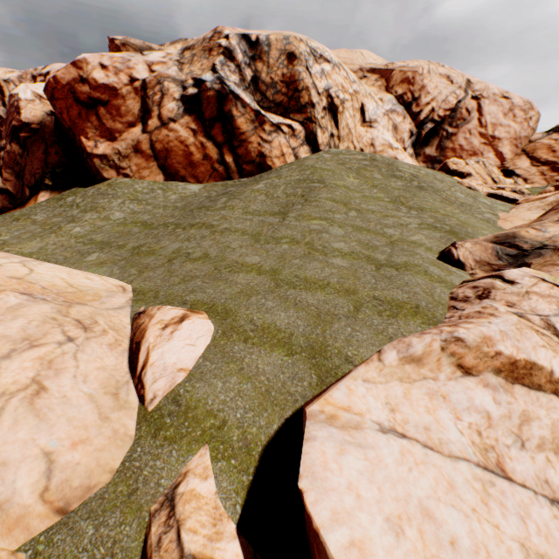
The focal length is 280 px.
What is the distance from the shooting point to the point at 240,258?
41.3 ft

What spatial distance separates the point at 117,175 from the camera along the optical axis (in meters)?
26.4

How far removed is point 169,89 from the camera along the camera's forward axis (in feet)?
83.9

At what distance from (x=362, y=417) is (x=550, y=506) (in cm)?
322

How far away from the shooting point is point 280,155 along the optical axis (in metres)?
27.9

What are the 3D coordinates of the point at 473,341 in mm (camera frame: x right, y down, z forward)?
(4547, 1441, 6539)

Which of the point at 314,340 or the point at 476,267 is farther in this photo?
the point at 476,267

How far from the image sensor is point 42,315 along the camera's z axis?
7.81 meters

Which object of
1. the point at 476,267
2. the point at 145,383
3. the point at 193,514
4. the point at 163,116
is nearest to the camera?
the point at 193,514

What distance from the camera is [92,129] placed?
27141 millimetres

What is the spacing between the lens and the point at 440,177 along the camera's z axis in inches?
1055

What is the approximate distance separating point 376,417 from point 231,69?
31.9 meters

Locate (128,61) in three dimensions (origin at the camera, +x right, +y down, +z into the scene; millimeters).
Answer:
(-14100, -20394, 26156)

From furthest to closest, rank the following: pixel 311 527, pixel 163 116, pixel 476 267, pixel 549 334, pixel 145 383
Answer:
pixel 163 116, pixel 476 267, pixel 549 334, pixel 145 383, pixel 311 527

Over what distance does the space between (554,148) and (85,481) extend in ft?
209

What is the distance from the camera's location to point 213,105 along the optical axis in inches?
1005

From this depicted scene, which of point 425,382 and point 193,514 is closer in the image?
point 193,514

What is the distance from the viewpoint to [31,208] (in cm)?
2447

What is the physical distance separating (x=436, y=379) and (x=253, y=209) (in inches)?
592

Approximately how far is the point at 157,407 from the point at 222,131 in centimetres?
2649

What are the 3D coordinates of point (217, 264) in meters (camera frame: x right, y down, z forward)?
(-2.71, -0.67, 12.29)

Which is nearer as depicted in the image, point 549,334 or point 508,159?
point 549,334

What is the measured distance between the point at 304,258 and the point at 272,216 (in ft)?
19.2
